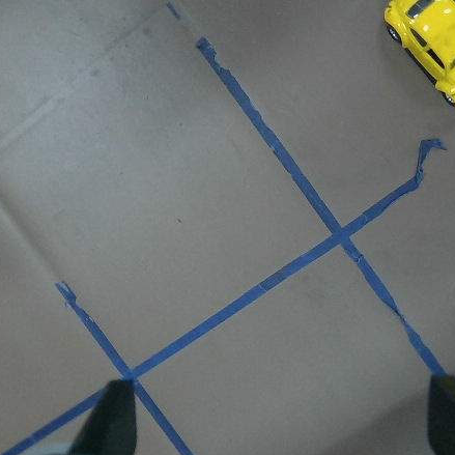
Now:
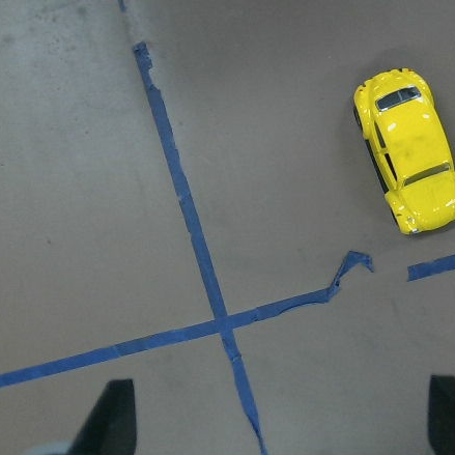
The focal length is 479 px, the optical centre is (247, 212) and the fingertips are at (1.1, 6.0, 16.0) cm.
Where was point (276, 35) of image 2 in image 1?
out of view
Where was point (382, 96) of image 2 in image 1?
[410, 8]
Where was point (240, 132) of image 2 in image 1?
[303, 79]
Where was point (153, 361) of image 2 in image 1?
[294, 285]
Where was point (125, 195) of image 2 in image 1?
[228, 161]
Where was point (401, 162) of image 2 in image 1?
[443, 50]
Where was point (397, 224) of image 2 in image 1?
[453, 104]
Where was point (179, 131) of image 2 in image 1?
[254, 95]
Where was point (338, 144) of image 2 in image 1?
[383, 61]
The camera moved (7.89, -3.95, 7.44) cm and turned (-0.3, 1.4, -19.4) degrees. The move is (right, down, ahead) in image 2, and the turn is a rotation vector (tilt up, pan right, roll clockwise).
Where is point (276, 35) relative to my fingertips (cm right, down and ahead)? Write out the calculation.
Match in image 1: out of view, so can't triangulate
Depth by eye ~ 32.8 cm
Right of the camera = (x - centre x) * depth / focal length = (276 - 247) * 32.8 / 479 = 2.0 cm
Down from the camera = (y - centre y) * depth / focal length = (35 - 212) * 32.8 / 479 = -12.1 cm
From the fingertips = (right, down, depth) - fingertips = (2.0, -12.1, 32.8) - (1.1, 6.0, 16.0) = (0.9, -18.1, 16.8) cm
Between the fingers? no
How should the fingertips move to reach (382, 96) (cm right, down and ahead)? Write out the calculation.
Match in image 1: (410, 8)
Lens distortion: small
Without the rotation = (410, 8) rotated by (0.3, -1.4, 19.4) degrees = (456, 70)
Disparity in x = 456 - 382 = 74 px
Pixels from centre = 456 - 247 = 209 px
Depth = (focal length * move right - pixels from centre * move ahead) / disparity = (479 * 7.89 - 209 * 7.44) / 74 = (3779.31 - 1554.96) / 74 = 2224.35 / 74 = 30.1 cm
Right of the camera = (x - centre x) * depth / focal length = (382 - 247) * 30.1 / 479 = 8.5 cm
Down from the camera = (y - centre y) * depth / focal length = (96 - 212) * 30.1 / 479 = -7.3 cm
From the fingertips = (right, down, depth) - fingertips = (8.5, -7.3, 30.1) - (1.1, 6.0, 16.0) = (7.4, -13.3, 14.1) cm
Between the fingers? no
